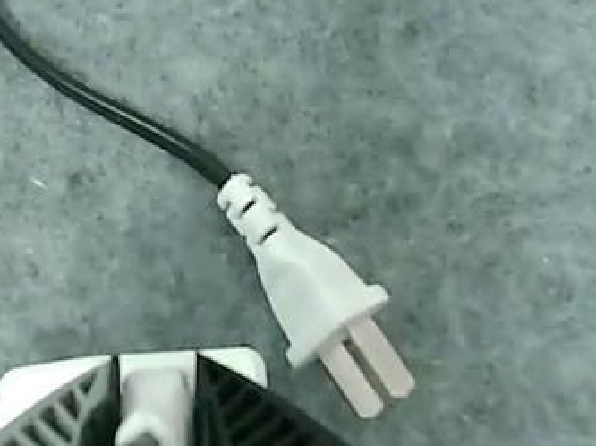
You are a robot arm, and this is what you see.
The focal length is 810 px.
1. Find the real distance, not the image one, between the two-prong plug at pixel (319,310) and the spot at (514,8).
Roughly 81 millimeters.
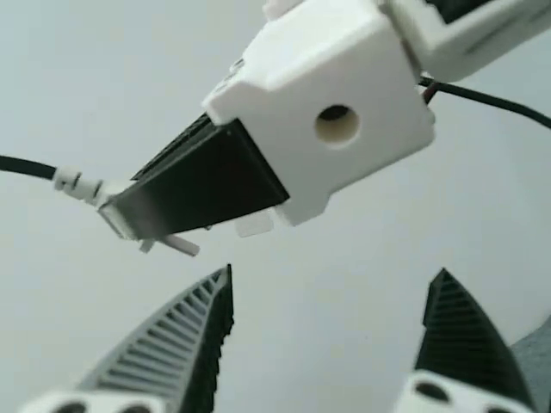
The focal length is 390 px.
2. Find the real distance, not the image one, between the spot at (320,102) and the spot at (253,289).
Roughly 481 millimeters.
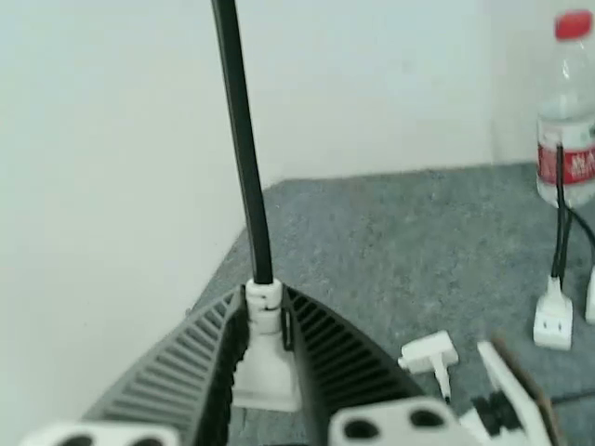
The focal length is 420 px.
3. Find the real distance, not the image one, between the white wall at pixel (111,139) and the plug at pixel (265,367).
Roughly 480 millimeters.
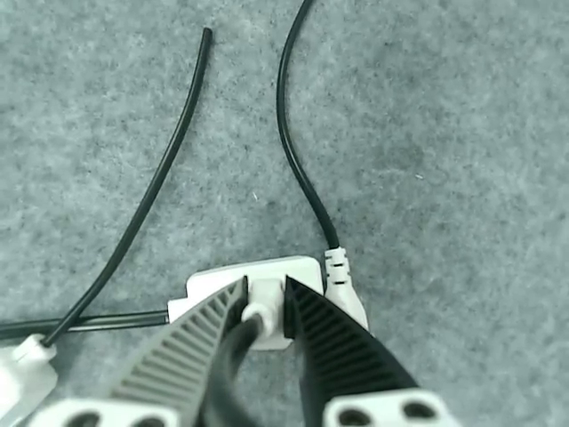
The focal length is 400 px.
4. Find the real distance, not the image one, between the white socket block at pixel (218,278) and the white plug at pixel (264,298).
Roughly 34 millimeters.
